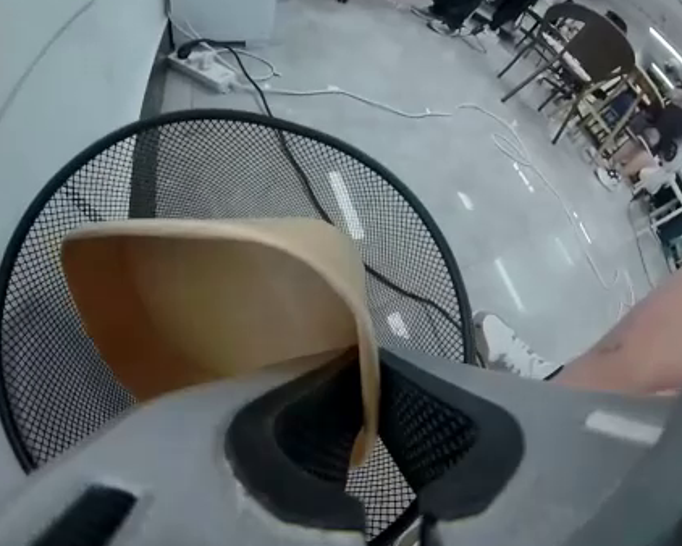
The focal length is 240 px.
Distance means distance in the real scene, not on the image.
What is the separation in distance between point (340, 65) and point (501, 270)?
76.4 centimetres

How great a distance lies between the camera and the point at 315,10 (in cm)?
71.3

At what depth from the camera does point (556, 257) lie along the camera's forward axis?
591mm

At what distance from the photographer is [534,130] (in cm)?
90.7

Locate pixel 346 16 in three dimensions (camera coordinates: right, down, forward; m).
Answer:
(-0.003, -1.187, 0.764)

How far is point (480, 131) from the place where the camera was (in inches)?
27.44

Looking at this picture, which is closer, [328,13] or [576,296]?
[576,296]

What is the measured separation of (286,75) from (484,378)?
741mm

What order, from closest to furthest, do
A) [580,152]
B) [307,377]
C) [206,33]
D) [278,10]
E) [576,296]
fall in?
[307,377]
[206,33]
[576,296]
[278,10]
[580,152]

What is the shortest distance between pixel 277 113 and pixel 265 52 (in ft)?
0.982

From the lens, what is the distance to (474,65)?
1.003 metres

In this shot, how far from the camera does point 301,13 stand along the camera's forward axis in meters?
0.670

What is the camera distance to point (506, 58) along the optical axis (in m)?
1.426

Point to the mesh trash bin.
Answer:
[50,348]

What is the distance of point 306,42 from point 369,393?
95.8 centimetres

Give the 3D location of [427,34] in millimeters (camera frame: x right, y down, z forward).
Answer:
(498, -1413, 976)

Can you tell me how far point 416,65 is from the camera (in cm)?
74.6

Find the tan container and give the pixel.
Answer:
(212,298)

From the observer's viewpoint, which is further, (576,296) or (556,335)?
(576,296)
